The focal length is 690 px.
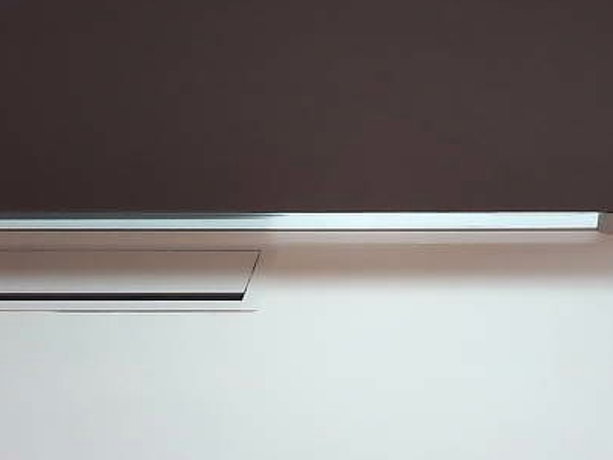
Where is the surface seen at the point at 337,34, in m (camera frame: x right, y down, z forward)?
(0.025, -0.152, 0.549)

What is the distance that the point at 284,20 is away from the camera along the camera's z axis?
21.60 inches

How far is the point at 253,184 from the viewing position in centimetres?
61.9

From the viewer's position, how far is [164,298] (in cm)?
53.3

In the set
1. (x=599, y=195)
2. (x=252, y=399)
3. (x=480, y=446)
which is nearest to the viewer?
(x=480, y=446)

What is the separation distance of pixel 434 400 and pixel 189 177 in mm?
321

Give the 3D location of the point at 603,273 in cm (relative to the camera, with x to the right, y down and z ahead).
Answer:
(23.6, 3.5, 53.7)

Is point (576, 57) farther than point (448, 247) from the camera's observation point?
No

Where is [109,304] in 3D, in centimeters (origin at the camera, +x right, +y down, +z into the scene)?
(-14.3, 5.5, 52.7)

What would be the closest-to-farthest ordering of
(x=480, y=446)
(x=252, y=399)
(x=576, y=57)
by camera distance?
(x=480, y=446), (x=252, y=399), (x=576, y=57)

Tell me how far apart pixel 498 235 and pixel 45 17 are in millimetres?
413

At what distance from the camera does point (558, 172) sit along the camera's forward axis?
58.7 cm

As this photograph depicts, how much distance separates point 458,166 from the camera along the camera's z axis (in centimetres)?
59.3

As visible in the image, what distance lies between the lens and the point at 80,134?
61.3 centimetres

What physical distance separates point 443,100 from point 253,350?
0.853 ft

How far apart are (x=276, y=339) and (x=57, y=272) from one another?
215mm

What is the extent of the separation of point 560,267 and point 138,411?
13.53 inches

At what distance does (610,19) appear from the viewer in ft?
1.716

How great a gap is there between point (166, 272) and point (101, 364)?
5.18 inches

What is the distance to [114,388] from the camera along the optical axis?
0.426 metres

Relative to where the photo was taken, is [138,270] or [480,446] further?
[138,270]

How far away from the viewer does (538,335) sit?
45.8 centimetres
